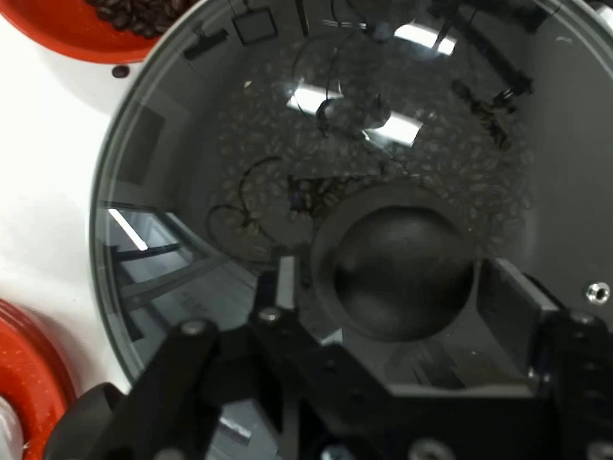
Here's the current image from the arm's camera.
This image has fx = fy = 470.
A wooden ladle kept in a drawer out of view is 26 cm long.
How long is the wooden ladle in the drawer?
The wooden ladle is 26 cm long.
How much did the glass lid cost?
The photo can't tell us that.
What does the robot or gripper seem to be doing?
It seems to be reaching for the knob of a glass lid to lift it or set it in place.
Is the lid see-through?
Yes, it's see-through.
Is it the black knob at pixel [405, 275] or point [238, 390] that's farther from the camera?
the black knob at pixel [405, 275]
